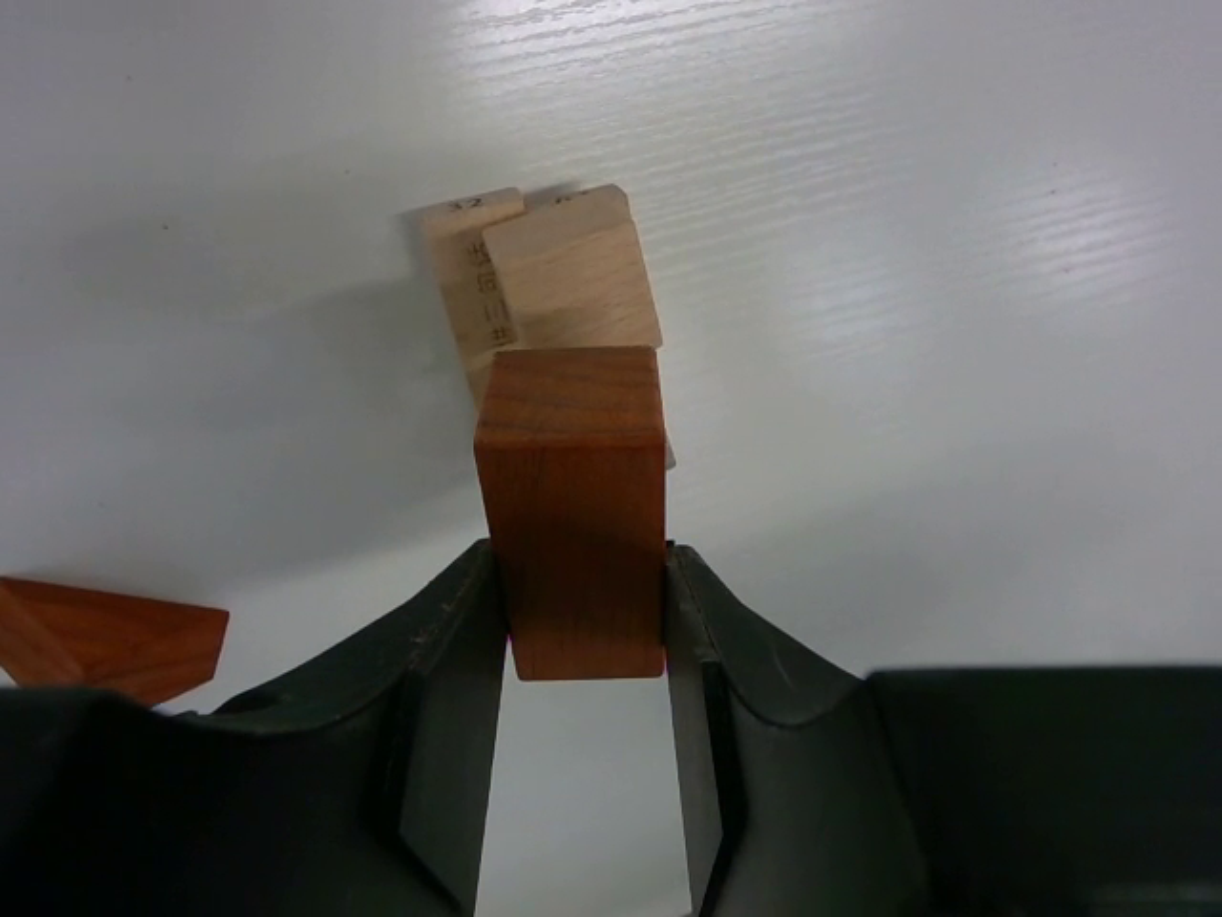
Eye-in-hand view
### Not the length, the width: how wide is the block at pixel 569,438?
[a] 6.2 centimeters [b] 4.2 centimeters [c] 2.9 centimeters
[c] 2.9 centimeters

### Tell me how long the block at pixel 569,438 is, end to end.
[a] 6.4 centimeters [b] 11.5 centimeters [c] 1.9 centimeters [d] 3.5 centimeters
[a] 6.4 centimeters

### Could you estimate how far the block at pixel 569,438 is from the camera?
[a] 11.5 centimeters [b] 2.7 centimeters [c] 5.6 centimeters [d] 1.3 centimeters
[a] 11.5 centimeters

